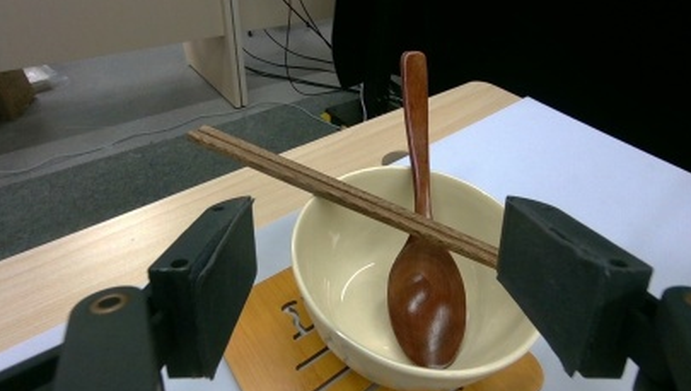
The distance from the camera to the wooden spoon located at (423, 287) is 0.185m.
Going straight from the bowl located at (345, 270) to the wooden spoon located at (423, 287) covers 0.054m.
From the spot at pixel (104, 166) to the spot at pixel (210, 178) it is 0.379m.
The camera depth at the bowl located at (345, 270) is 0.222m.
Looking at the spot at pixel (625, 145) and the spot at pixel (210, 178), what sits nearer the lens is the spot at pixel (625, 145).
For the spot at pixel (323, 7) versus the spot at pixel (284, 333), the deeper object is the spot at pixel (323, 7).
In this image, the depth of the spot at pixel (263, 84) is roughly 1.801m.
